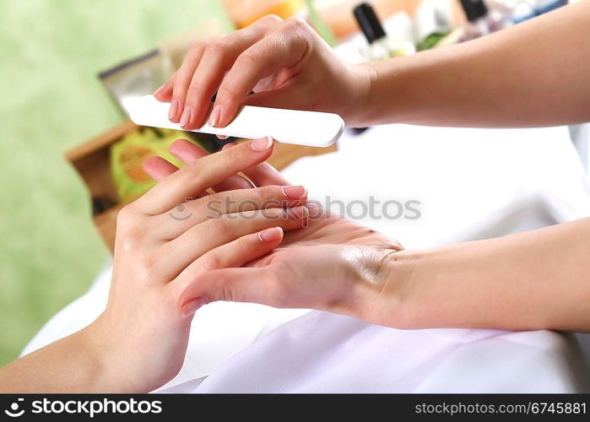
### What's the depth of the point at 299,361 in this frame? Give it in cm.
Maybe 66.8 centimeters.

### How far back from the lens is the white nail file? Give it in cm.
That's 69.8 centimeters.

### How far into the scene is the point at 259,213, counting from the camera? Give it in cm.
The camera is 69.0 centimeters from the point at 259,213.

### Camera-to-point at 398,327 range? Give it in cm.
65.7 centimeters or so.

### Given 100 centimeters, is the point at 202,168 nearer the camera than that?
yes

